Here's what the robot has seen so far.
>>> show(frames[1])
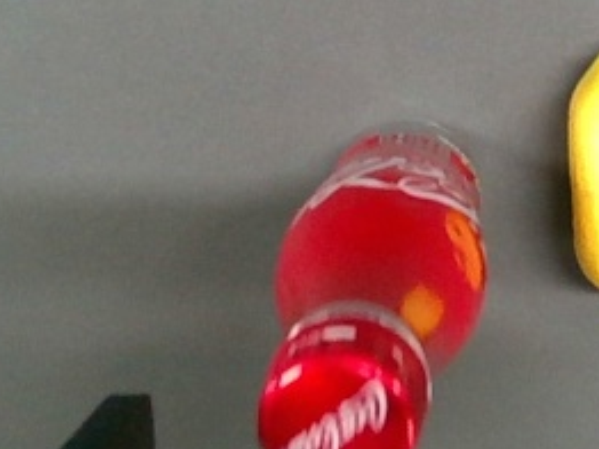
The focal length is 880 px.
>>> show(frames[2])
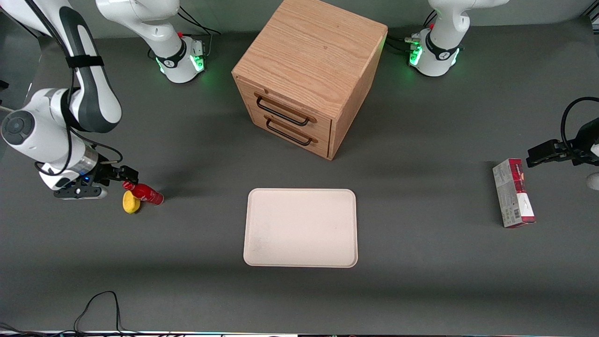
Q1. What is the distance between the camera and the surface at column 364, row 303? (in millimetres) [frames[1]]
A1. 168mm

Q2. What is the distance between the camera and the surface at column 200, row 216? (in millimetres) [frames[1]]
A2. 339mm

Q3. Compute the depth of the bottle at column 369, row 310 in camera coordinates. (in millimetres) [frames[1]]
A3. 163mm

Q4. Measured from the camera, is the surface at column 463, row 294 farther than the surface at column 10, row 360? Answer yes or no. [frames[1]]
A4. no

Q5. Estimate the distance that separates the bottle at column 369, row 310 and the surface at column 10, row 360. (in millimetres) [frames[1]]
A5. 236mm

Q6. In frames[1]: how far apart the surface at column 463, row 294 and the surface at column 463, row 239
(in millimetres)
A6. 18mm

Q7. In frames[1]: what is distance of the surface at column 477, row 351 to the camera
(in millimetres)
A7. 334mm

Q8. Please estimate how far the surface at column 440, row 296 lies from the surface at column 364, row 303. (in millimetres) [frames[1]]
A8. 29mm

